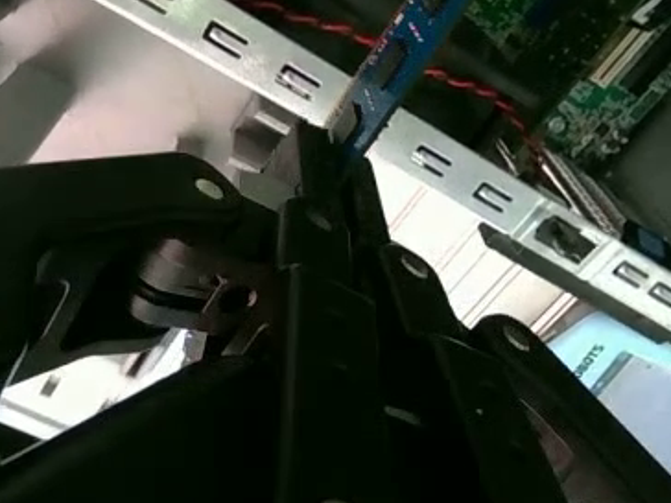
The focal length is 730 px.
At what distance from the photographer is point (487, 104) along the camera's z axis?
0.713ft

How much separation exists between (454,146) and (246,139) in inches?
6.80

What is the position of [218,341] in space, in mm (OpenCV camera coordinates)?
(-18, 14, 113)

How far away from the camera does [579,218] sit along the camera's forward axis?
0.725 feet

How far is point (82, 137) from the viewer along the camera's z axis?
37.0 centimetres

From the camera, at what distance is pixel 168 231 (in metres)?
0.105

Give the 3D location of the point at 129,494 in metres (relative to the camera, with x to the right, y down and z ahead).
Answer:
(-0.019, 0.023, 0.067)

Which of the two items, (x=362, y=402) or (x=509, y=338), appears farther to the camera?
(x=509, y=338)

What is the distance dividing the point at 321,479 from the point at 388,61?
0.103 metres

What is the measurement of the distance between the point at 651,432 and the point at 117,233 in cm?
46.0

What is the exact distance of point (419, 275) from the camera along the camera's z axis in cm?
13.1

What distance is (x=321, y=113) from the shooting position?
197 millimetres

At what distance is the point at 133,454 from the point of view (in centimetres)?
7.1

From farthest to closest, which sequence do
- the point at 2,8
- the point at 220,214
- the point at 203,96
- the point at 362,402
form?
the point at 203,96 → the point at 2,8 → the point at 220,214 → the point at 362,402

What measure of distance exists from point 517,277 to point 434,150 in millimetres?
250

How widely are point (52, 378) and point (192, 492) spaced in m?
0.436

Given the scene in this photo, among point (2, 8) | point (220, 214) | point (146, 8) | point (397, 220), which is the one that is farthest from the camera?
point (397, 220)

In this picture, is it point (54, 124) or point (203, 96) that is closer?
point (54, 124)

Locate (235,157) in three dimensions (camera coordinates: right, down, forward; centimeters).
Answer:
(-4.8, -4.4, 34.2)

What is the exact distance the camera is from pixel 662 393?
0.462m

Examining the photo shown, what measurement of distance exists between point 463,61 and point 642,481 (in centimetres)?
13.0

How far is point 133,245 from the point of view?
10.3 centimetres

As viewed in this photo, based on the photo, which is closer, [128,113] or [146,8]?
[146,8]
